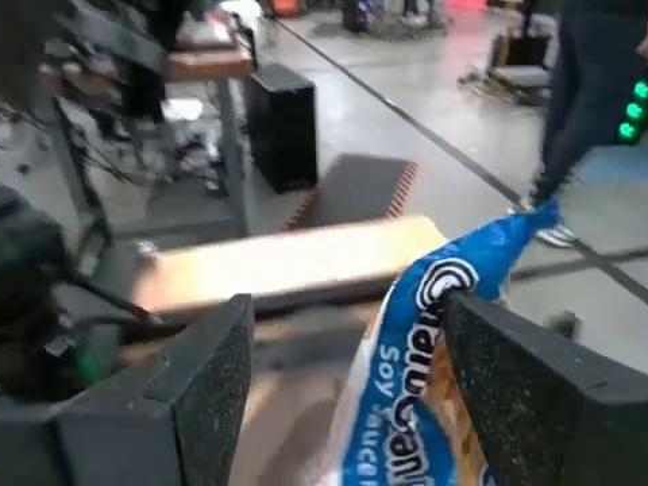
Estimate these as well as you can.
- the blue-and-white noodle packet in-plane gripper correction: Right by 1.4 cm and down by 4.4 cm.
- distance camera to the blue-and-white noodle packet: 12.7 cm.
